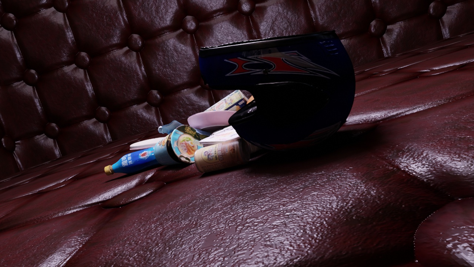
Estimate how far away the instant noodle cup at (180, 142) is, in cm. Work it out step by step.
Endpoints: (153, 146), (203, 146)
Real size ≈ 14.2 cm
Size in pixels = 203 − 153 = 50 px
Focal length ≈ 340 px
Distance from the camera = focal length × real size ÷ size in pixels = 340 × 14.2 ÷ 50 = 96.6 cm
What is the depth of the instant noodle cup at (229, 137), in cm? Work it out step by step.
Endpoints: (199, 140), (260, 148)
Real size ≈ 15.9 cm
Size in pixels = √((260 − 199)² + (148 − 140)²) = 62 px
Distance from the camera = focal length × real size ÷ size in pixels = 340 × 15.9 ÷ 62 = 87.2 cm
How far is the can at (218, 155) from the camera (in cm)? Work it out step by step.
Endpoints: (195, 162), (249, 149)
Real size ≈ 12.6 cm
Size in pixels = √((249 − 195)² + (162 − 149)²) = 56 px
Distance from the camera = focal length × real size ÷ size in pixels = 340 × 12.6 ÷ 56 = 76.5 cm
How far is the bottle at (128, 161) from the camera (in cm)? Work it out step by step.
Endpoints: (105, 172), (154, 155)
Real size ≈ 16.6 cm
Size in pixels = √((154 − 105)² + (172 − 155)²) = 52 px
Distance from the camera = focal length × real size ÷ size in pixels = 340 × 16.6 ÷ 52 = 108.5 cm
